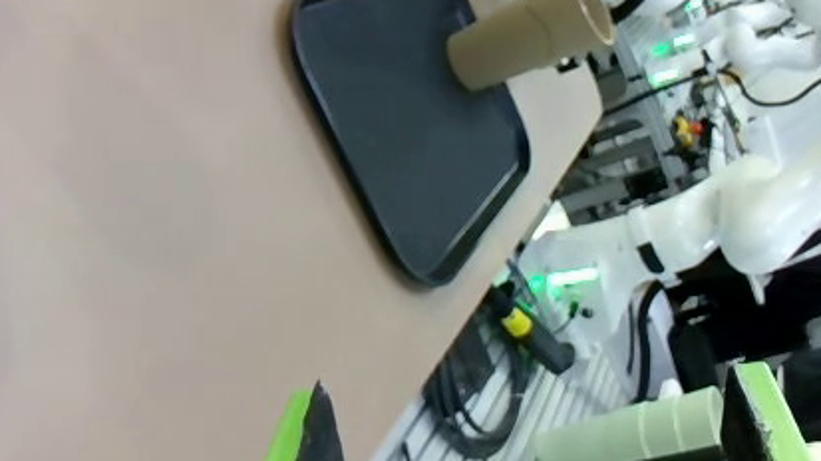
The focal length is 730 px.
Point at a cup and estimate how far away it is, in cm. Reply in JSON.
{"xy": [559, 20], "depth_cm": 68.5}
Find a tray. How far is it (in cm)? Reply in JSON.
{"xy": [436, 153], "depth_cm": 66.9}
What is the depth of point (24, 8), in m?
0.327
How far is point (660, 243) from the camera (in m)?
1.051
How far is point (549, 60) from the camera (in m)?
0.719
